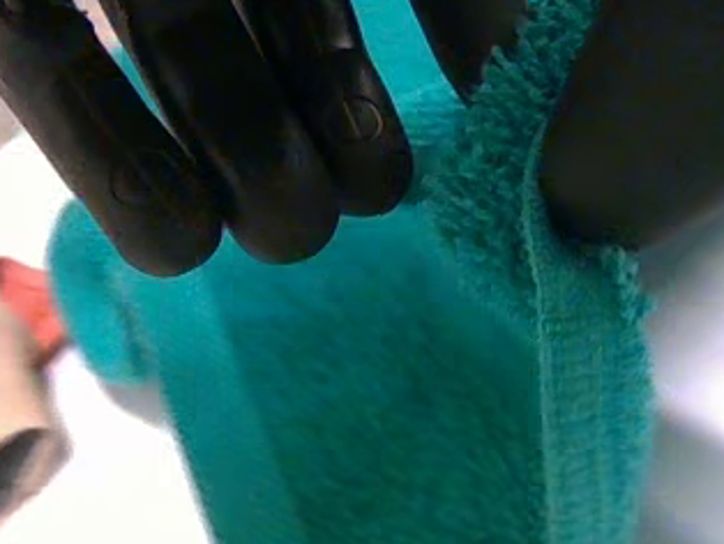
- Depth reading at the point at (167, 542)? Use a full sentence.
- In this image, the depth of the point at (167, 542) is roughly 22 cm.
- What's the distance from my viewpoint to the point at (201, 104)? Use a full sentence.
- The point at (201, 104) appears at a camera distance of 12 cm.
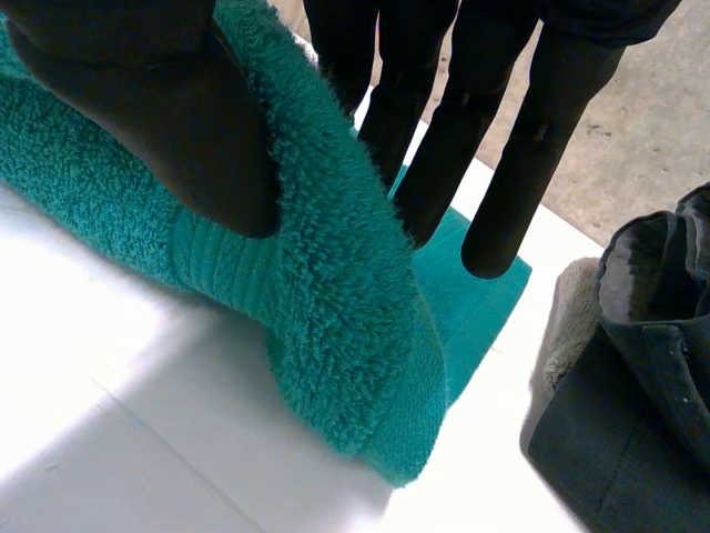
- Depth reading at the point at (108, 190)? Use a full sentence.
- In this image, the depth of the point at (108, 190) is roughly 14 cm.
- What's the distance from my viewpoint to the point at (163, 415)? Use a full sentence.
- The point at (163, 415) appears at a camera distance of 13 cm.
